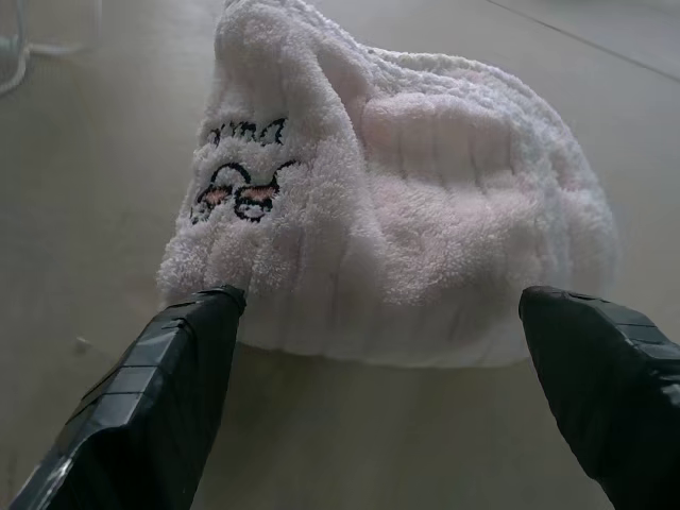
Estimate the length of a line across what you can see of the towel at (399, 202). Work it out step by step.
Actual size ≈ 12.3 cm
Edges: (194, 154), (616, 253)
Size in pixels = sqrt((616 - 194)^2 + (253 - 154)^2) = 433 px
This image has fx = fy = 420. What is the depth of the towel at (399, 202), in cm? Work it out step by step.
Depth = focal length * actual size / size in pixels = 420 * 12.3 / 433 = 11.9 cm
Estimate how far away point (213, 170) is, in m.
0.114
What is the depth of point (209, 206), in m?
0.109
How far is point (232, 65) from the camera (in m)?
0.122
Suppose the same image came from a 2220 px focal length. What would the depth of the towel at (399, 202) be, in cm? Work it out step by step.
Depth = focal length * actual size / size in pixels = 2220 * 12.3 / 433 = 63.1 cm
